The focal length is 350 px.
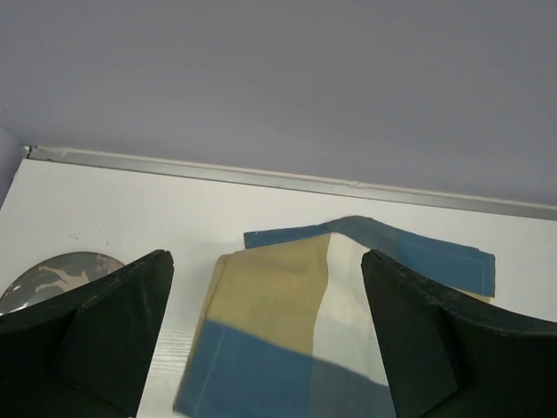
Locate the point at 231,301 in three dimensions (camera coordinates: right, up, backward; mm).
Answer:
(-74, -146, -549)

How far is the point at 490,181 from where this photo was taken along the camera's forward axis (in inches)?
24.51

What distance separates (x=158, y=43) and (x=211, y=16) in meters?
0.080

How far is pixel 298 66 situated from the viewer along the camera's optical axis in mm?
424

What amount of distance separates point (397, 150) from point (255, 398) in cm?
43.7

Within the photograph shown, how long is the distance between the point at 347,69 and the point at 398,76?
0.210 ft

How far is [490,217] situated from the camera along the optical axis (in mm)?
672

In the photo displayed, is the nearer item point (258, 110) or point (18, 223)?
point (258, 110)

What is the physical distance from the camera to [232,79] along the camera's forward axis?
1.488 feet

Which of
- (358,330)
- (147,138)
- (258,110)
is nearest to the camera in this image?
(258,110)

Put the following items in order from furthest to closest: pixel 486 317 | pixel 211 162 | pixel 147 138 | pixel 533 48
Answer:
pixel 211 162 > pixel 147 138 > pixel 533 48 > pixel 486 317

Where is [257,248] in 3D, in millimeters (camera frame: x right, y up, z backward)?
(-35, -68, -590)

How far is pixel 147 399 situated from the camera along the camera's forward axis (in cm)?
47.9

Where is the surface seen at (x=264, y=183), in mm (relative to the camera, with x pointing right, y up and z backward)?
(-26, 48, -648)

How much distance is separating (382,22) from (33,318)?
15.52 inches

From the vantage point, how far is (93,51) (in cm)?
43.1

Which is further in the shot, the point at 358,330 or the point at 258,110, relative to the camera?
the point at 358,330

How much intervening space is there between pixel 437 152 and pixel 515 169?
0.148 metres

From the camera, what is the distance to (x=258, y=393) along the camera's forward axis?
494 mm

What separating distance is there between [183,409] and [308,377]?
0.183 meters

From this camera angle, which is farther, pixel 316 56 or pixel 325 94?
pixel 325 94

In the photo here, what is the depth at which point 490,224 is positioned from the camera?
0.665 m

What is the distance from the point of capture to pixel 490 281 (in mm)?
613
